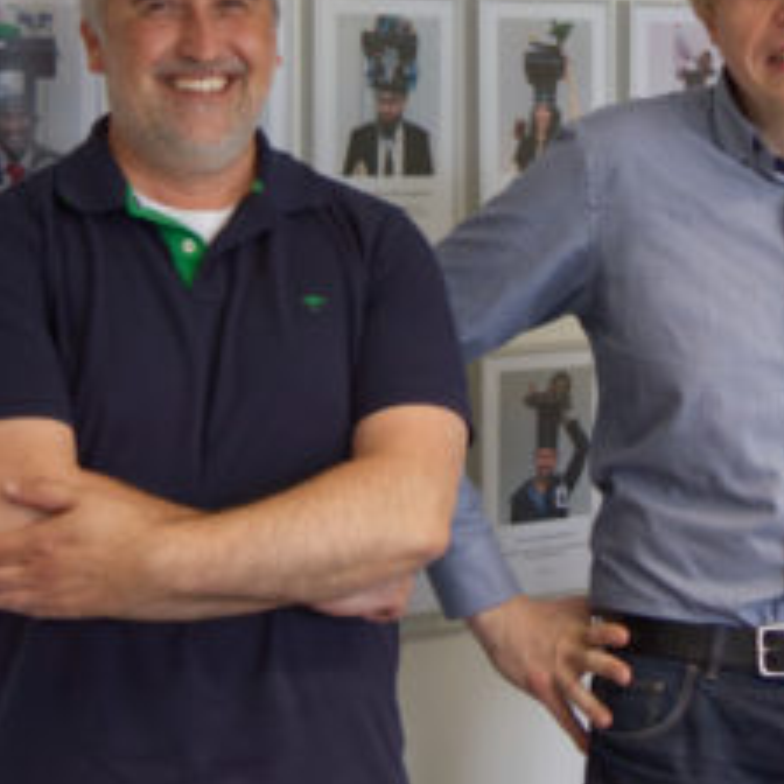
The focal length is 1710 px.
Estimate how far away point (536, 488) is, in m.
2.31
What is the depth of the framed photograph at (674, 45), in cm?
238.3
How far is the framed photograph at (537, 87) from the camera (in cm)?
227.0
